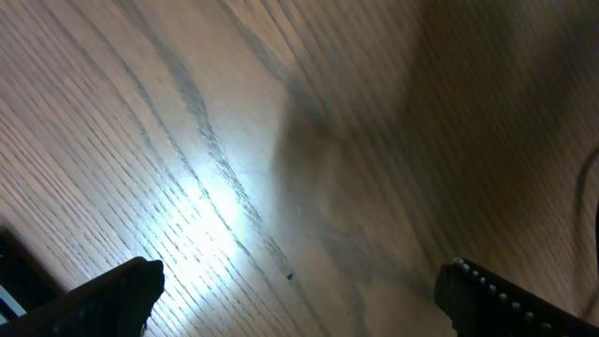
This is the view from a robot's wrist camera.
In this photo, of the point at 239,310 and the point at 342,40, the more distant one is the point at 239,310.
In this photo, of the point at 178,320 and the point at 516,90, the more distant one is the point at 178,320.
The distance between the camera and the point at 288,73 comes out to 17.1cm.
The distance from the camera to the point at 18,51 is 17.1cm.
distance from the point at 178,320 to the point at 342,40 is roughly 20.1cm
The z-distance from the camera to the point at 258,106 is 17.4cm.
